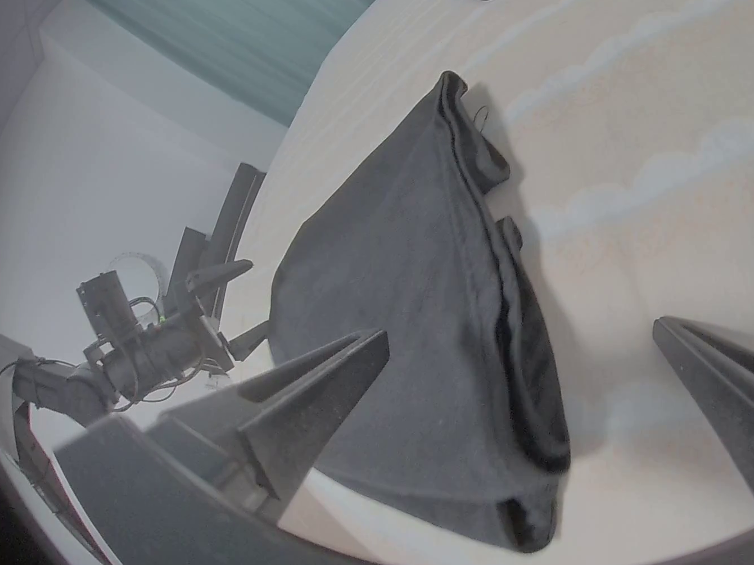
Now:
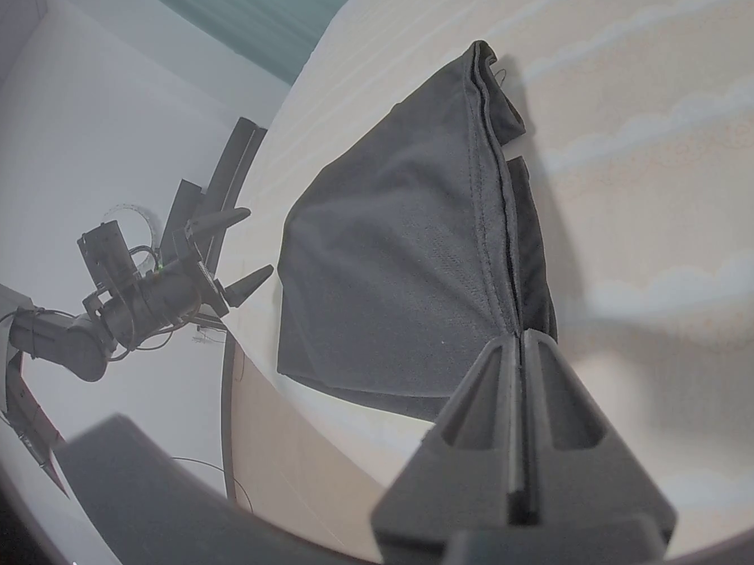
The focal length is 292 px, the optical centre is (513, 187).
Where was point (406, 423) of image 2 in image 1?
[406, 520]
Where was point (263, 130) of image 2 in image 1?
[263, 175]
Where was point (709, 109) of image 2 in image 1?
[748, 140]
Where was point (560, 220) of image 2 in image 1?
[567, 300]
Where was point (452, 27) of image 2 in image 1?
[431, 61]
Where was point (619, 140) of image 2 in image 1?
[635, 190]
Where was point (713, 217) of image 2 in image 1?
out of view
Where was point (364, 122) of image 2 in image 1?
[347, 171]
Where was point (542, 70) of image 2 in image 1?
[531, 104]
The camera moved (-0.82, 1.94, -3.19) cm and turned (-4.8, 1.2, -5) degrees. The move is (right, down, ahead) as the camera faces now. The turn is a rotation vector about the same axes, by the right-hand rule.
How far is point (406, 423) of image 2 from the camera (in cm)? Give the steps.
Match in image 1: (406, 520)
Lens distortion: too large to triangulate
Estimated depth ≈ 13.6 cm
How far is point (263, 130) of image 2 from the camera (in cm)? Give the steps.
Match in image 1: (263, 175)
Lens distortion: too large to triangulate
Estimated depth ≈ 186.5 cm
